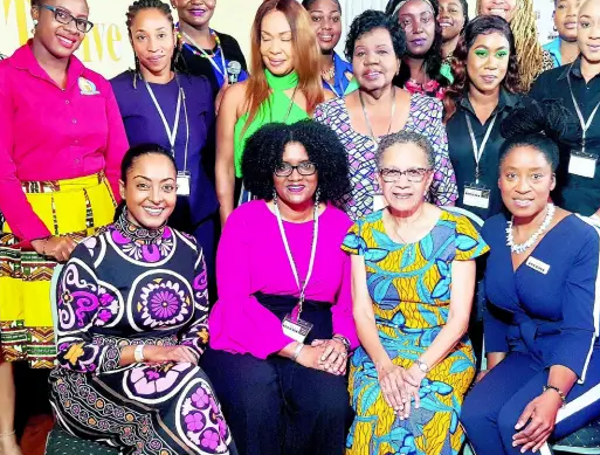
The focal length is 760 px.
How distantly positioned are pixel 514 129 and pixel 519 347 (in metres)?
0.78

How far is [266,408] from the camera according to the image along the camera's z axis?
2.49m

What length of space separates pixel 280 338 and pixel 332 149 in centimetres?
76

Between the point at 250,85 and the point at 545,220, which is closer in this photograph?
the point at 545,220

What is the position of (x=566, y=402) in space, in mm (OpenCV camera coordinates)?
(859, 565, 2357)

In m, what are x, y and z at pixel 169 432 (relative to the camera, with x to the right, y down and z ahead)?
(-0.40, 0.62, 2.29)

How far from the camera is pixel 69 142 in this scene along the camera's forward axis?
9.43 feet

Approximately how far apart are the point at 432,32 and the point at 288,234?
56.1 inches

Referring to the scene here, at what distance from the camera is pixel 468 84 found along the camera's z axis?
10.3 feet

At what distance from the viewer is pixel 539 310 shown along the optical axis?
8.18 feet

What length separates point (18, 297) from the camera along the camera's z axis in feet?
9.64

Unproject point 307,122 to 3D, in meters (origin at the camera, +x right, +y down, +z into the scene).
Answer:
(0.03, -0.40, 2.90)

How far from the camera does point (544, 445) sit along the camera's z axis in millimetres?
2297

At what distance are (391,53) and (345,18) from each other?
4463 mm

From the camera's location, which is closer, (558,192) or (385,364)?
(385,364)

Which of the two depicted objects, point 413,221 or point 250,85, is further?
point 250,85

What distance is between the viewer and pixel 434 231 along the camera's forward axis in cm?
259

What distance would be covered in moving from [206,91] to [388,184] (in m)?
1.07

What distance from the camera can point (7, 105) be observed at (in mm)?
2815

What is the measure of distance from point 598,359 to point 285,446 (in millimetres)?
1101

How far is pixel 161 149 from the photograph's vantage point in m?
2.59
